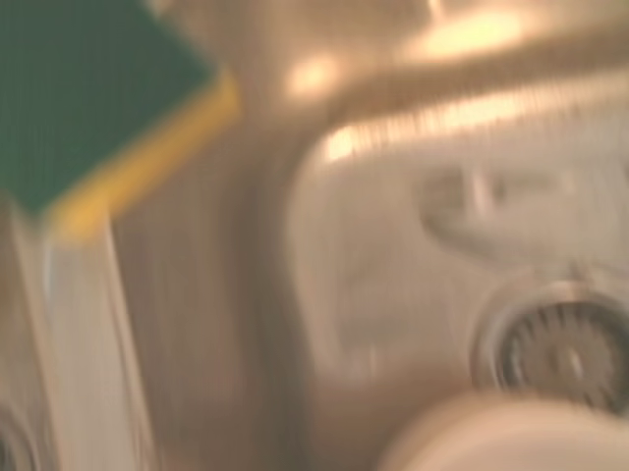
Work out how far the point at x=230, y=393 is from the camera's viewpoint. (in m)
0.378 meters
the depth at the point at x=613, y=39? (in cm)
37.2 centimeters
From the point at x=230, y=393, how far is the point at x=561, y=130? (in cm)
26.7 centimeters
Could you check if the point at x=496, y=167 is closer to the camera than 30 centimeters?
no
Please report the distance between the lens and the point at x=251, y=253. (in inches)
14.9 inches
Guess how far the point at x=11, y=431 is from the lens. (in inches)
15.1 inches
